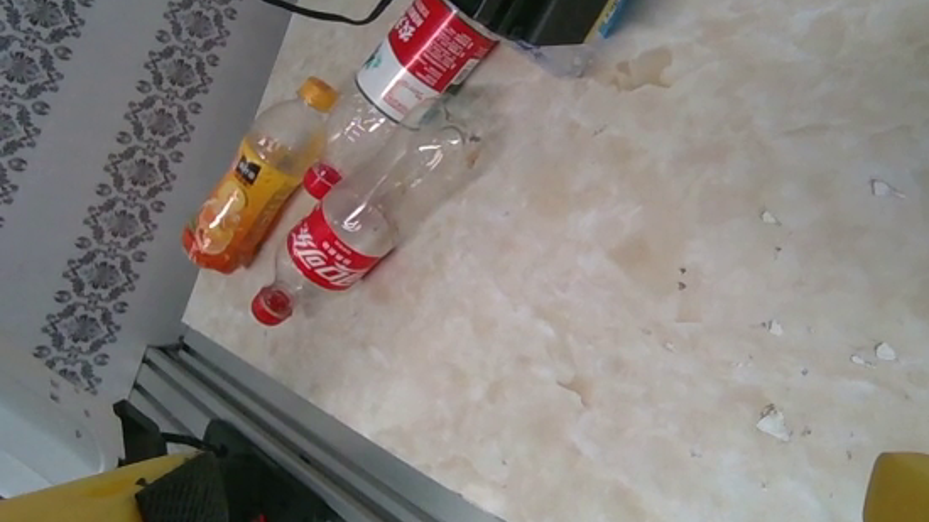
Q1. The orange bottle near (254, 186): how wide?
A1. 2.3 inches

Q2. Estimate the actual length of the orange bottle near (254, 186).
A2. 8.1 inches

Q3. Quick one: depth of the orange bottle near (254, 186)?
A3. 23.2 inches

